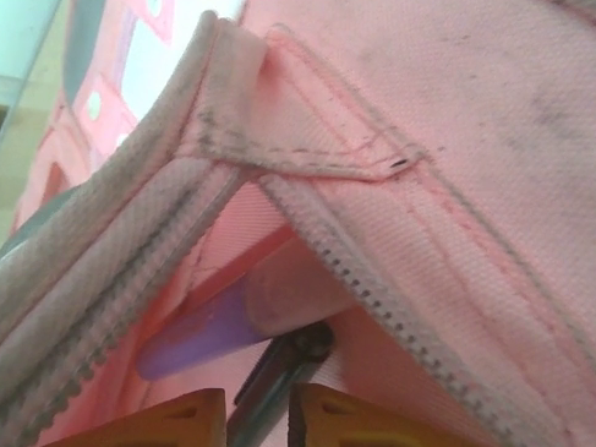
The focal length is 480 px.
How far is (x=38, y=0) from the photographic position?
52.9 centimetres

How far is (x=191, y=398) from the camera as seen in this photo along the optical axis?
0.270 ft

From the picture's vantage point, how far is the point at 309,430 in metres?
0.07

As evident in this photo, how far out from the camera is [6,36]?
0.56 meters

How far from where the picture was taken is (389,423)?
75 mm

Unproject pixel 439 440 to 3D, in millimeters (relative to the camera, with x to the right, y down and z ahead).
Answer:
(21, 32, 71)

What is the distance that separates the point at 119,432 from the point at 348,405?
0.123ft

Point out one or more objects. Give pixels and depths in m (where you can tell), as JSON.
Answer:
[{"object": "black pen", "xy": [279, 381], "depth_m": 0.113}, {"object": "purple pen", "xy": [202, 334]}]

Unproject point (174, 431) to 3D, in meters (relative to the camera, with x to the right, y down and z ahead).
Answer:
(-0.019, 0.032, 0.070)

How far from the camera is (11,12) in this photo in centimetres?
53.2

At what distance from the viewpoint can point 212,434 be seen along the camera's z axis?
71 mm

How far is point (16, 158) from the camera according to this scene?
574 mm
